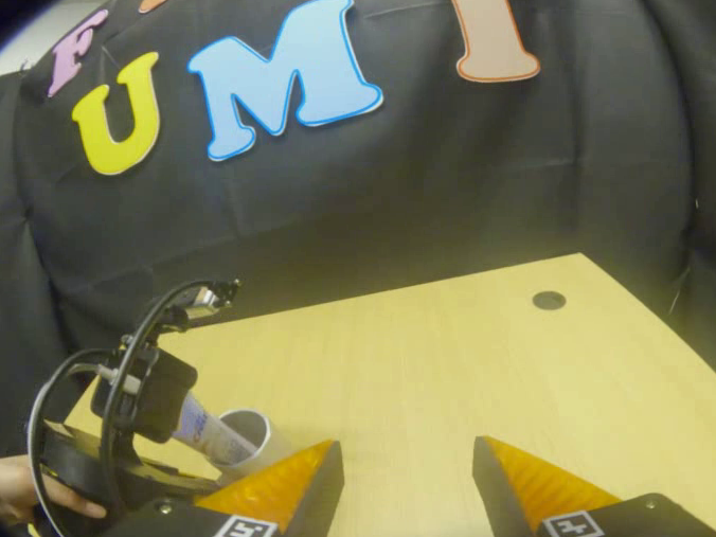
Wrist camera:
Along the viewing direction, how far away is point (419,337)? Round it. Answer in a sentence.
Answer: Point (419,337) has a depth from the camera of 0.51 metres.
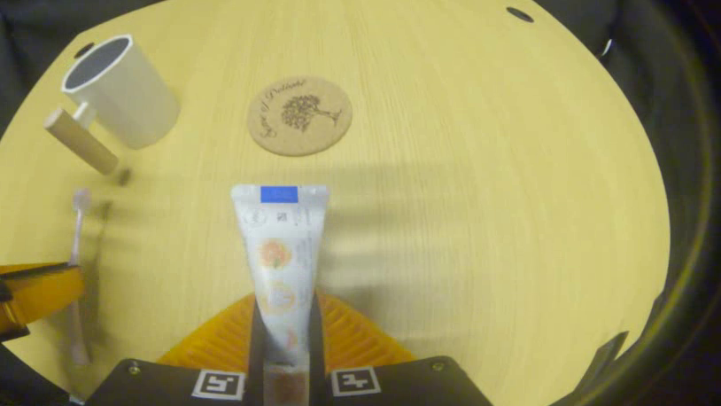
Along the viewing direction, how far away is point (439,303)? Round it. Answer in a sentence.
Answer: Point (439,303) has a depth from the camera of 0.19 metres.
